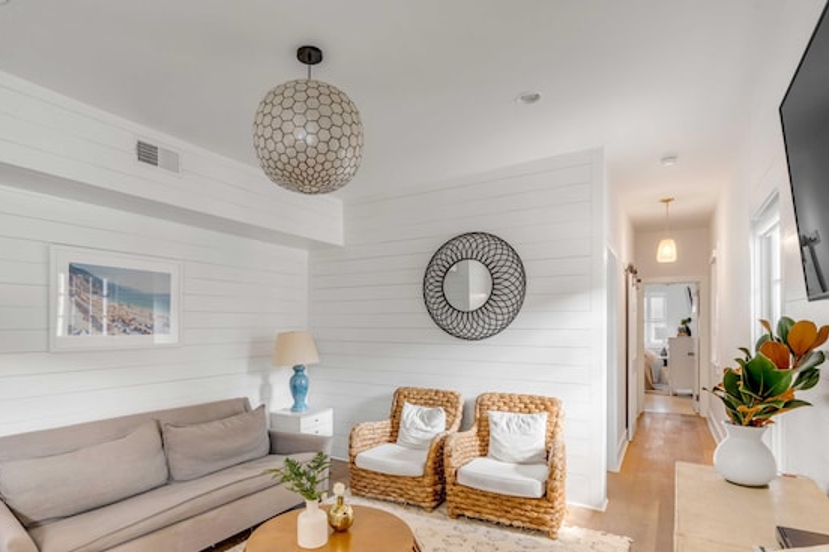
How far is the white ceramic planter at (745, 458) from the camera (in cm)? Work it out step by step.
Edge pixels: (746, 426), (746, 487)
Actual size: about 21.7 cm
Size in pixels = 487 - 426 = 61 px
Focal length: about 480 px
Depth = focal length * actual size / size in pixels = 480 * 21.7 / 61 = 170.8 cm
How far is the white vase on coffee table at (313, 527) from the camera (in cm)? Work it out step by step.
Edge pixels: (313, 500), (313, 549)
Actual size: about 22.0 cm
Size in pixels = 549 - 500 = 49 px
Depth = focal length * actual size / size in pixels = 480 * 22.0 / 49 = 215.5 cm
